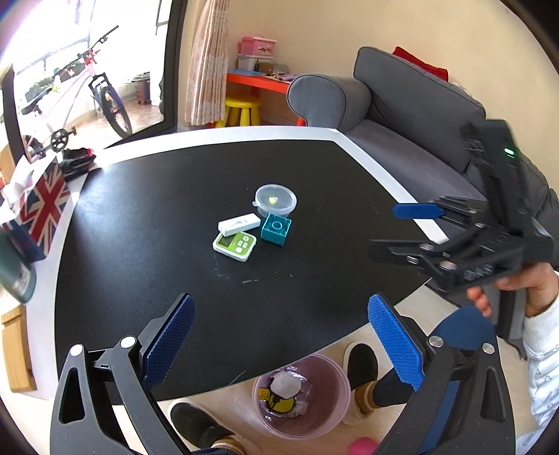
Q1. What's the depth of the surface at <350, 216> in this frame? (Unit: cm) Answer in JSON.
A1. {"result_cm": 35.3}

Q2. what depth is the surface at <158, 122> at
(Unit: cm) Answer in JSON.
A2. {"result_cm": 116.1}

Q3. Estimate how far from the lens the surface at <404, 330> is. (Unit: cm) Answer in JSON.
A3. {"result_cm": 7.4}

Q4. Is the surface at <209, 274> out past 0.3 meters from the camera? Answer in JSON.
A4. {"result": false}

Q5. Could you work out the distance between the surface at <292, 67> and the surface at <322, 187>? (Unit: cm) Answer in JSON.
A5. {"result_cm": 146.8}

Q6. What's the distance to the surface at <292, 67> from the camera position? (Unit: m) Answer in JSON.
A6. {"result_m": 1.250}

